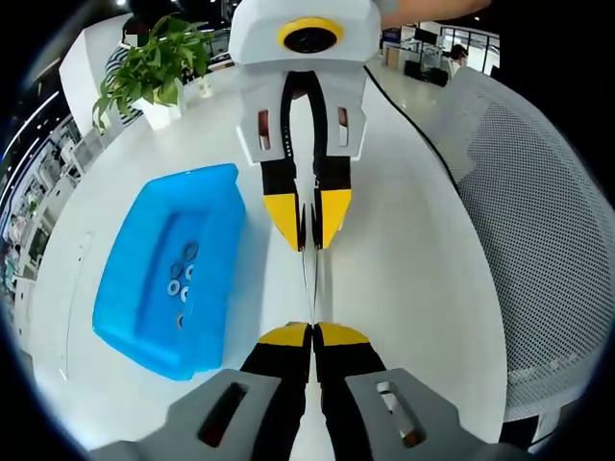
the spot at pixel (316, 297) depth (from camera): 0.144 m
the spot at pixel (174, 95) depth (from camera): 0.332 m
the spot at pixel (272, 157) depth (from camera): 0.119 m
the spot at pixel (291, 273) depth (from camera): 0.157 m
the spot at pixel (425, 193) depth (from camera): 0.197 m
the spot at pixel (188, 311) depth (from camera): 0.091 m
